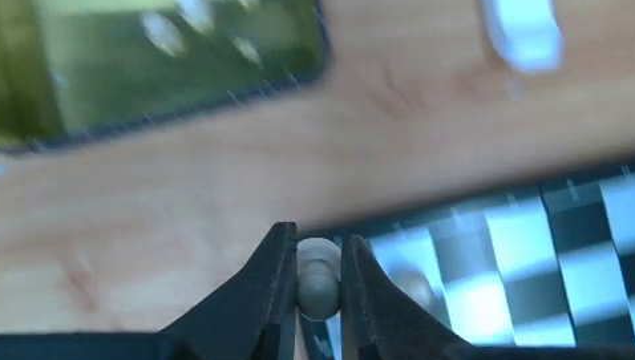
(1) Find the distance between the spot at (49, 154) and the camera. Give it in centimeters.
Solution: The depth is 31.6 cm.
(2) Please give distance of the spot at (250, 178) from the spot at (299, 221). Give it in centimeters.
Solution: Straight line: 3.6 cm.
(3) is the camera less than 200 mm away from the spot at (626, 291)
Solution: no
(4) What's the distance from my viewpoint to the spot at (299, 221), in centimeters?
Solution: The depth is 32.0 cm.
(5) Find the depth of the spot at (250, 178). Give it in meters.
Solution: The depth is 0.319 m.
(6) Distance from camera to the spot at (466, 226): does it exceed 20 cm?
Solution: yes
